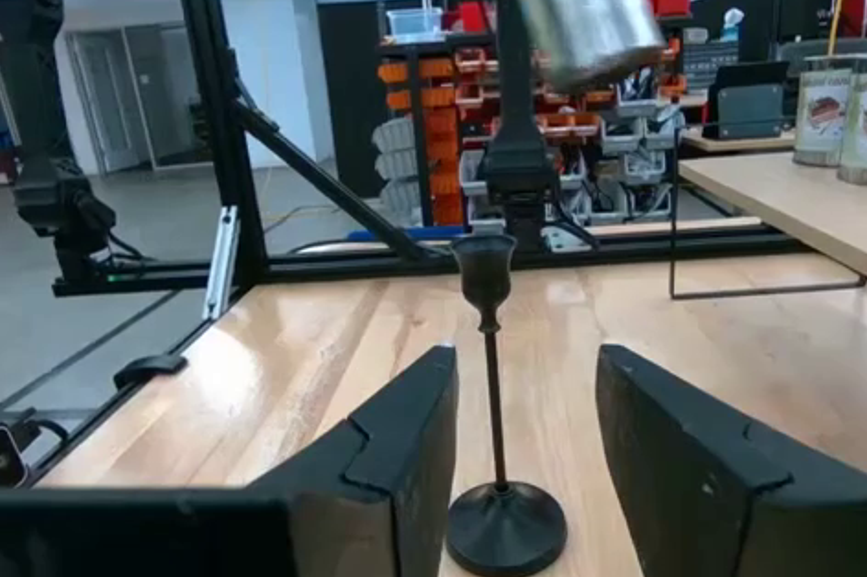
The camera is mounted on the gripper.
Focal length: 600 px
The remaining forward travel before the fingers are even with the black candle holder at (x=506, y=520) is 156 mm.
Aiming the end effector at the black candle holder requires, in the camera image, a move down.
